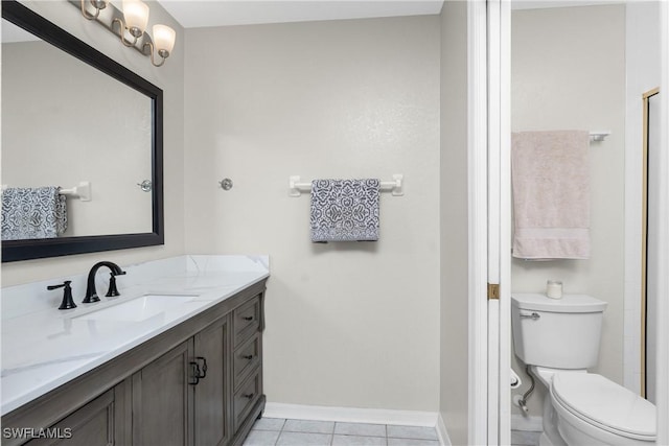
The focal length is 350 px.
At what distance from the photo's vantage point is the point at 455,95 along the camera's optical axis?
1.72 metres

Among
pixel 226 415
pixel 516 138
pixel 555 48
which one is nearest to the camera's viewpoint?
pixel 555 48

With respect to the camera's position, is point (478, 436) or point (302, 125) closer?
point (478, 436)

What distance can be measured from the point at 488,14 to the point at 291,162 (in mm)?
1253

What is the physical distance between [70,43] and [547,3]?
174cm

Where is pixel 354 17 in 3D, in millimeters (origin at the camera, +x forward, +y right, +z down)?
(2100, 122, -1229)

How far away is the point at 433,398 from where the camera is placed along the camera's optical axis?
6.88ft

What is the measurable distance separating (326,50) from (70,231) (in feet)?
5.41

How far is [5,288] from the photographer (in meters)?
1.15

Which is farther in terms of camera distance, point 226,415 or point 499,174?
point 226,415

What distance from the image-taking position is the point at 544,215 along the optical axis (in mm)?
1174

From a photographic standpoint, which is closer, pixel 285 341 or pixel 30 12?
pixel 30 12

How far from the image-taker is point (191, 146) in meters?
2.23

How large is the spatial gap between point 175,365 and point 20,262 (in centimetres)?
64

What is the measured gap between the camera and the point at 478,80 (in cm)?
139

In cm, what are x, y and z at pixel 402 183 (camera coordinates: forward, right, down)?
(209, 41, -24)

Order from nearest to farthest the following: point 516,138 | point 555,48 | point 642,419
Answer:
point 642,419 < point 555,48 < point 516,138

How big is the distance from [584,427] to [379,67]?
194 centimetres

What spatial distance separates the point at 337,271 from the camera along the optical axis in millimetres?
2146

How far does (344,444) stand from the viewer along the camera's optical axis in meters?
1.90

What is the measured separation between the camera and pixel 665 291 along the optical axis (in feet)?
1.85

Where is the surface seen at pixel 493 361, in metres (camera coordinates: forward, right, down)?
(1.38, 0.62, 0.54)

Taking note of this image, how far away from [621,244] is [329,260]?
5.02 ft
